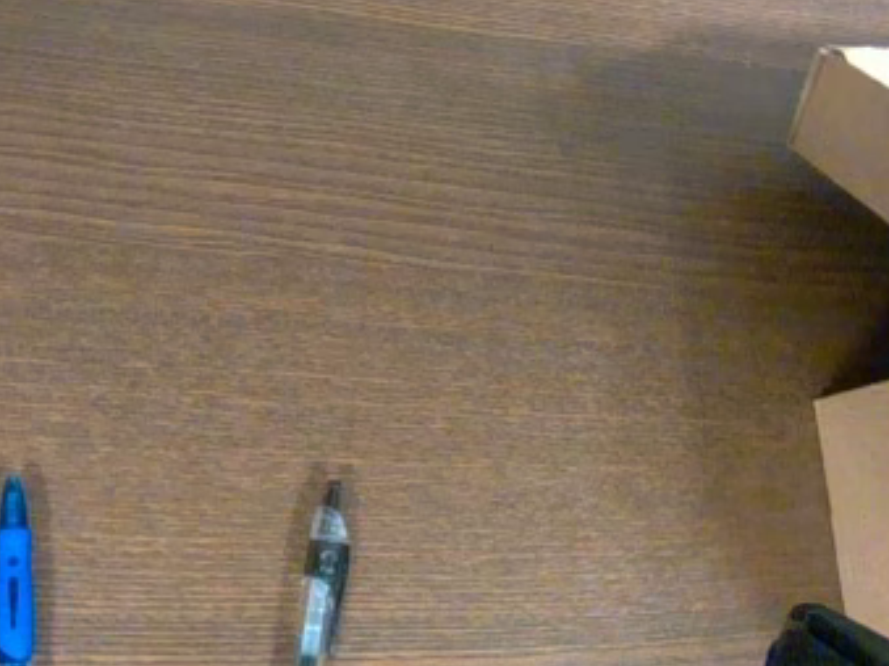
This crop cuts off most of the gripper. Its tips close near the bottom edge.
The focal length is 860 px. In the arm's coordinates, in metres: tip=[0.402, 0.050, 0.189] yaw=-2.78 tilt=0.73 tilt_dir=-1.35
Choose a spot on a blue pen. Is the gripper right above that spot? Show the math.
Blue pen: pixel (14, 544)
Where the gripper would land: (290, 605)
Gap right in the image ≈ -0.088 m
Gap up in the image ≈ 0.018 m
Image right, in the arm's axes = (cos(yaw), sin(yaw)) = (cos(-2.78), sin(-2.78)) = (-0.935, -0.354)
Image up, in the arm's axes = (-sin(yaw), cos(yaw)) = (0.354, -0.935)
Move = gap right × image right + gap up × image up = -0.088 × (-0.935, -0.354) + 0.018 × (0.354, -0.935) = (0.089, 0.014) m
Goal = tip + move = (0.402, 0.050) + (0.089, 0.014) = (0.491, 0.064) m
Length of the move = √(0.089² + 0.014²) = 0.090 m
Lined up (within 0.02 m)? 0.090 ≥ 0.02, so no
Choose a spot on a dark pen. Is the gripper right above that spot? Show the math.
Dark pen: pixel (329, 533)
Where the gripper would land: (290, 605)
Gap right in the image ≈ 0.012 m
Gap up in the image ≈ 0.023 m
Image right, in the arm's axes = (cos(yaw), sin(yaw)) = (cos(-2.78), sin(-2.78)) = (-0.935, -0.354)
Image up, in the arm's axes = (-sin(yaw), cos(yaw)) = (0.354, -0.935)
Move = gap right × image right + gap up × image up = 0.012 × (-0.935, -0.354) + 0.023 × (0.354, -0.935) = (-0.003, -0.026) m
Goal = tip + move = (0.402, 0.050) + (-0.003, -0.026) = (0.399, 0.024) m
Length of the move = √((-0.003)² + (-0.026)²) = 0.026 m
Lined up (within 0.02 m)? 0.026 ≥ 0.02, so no
